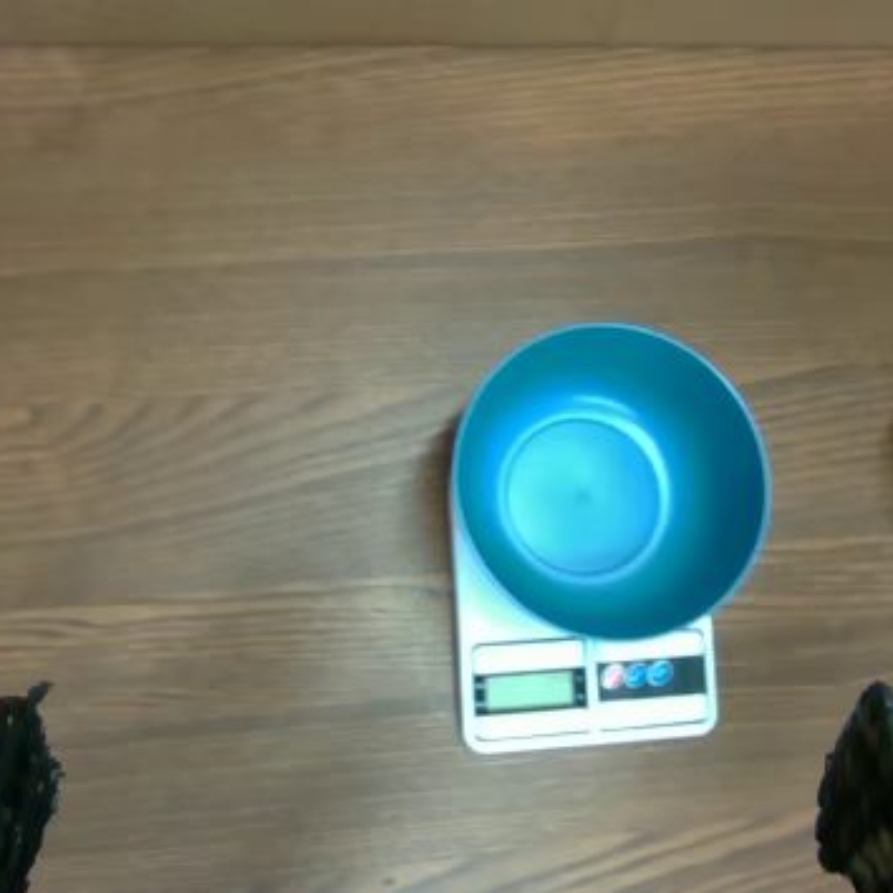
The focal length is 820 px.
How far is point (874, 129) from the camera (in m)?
0.613
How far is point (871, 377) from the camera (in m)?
0.567
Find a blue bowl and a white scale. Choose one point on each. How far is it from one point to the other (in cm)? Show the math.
Blue bowl: at (611, 470), depth ≈ 48.7 cm
White scale: at (561, 689), depth ≈ 47.9 cm
Gap across the image ≈ 13.2 cm
Depth gap = 48.7 - 47.9 = 0.8 cm
Total distance = √(gap across the image² + depth gap²) = √(13.2² + 0.8²) = 13.2 cm
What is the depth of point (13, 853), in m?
0.089
